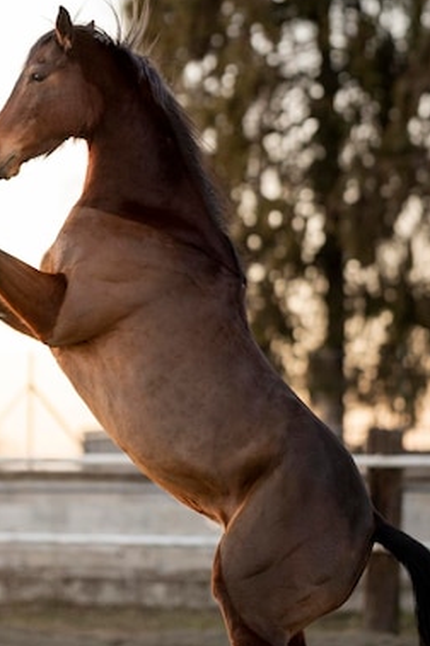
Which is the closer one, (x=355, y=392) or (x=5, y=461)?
(x=5, y=461)

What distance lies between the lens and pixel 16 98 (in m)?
4.80

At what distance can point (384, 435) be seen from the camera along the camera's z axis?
10.5 meters

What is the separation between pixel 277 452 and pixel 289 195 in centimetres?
1561

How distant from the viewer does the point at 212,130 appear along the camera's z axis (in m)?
20.1

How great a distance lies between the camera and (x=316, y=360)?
19883 millimetres

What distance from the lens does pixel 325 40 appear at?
20341 mm

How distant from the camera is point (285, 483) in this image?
15.1ft

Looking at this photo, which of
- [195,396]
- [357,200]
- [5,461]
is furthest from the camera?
[357,200]

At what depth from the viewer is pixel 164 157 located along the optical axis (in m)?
4.96

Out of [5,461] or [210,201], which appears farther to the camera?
[5,461]

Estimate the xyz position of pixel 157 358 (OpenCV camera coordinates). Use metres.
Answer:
(-0.18, 0.11, 4.63)

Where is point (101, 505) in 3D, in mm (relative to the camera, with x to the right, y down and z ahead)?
(-1033, 1663, 13392)

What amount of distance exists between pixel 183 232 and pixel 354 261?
49.6 ft

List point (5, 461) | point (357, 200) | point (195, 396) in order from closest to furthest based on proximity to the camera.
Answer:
point (195, 396) → point (5, 461) → point (357, 200)

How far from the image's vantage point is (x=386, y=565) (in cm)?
1008

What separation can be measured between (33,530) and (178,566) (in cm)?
163

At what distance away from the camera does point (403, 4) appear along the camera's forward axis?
19795 millimetres

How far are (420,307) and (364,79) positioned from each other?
3193mm

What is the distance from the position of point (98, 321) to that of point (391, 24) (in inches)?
643

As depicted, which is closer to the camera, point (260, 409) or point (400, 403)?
point (260, 409)

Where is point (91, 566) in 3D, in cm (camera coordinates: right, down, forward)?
(-107, 212, 1276)

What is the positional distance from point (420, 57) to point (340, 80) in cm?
153
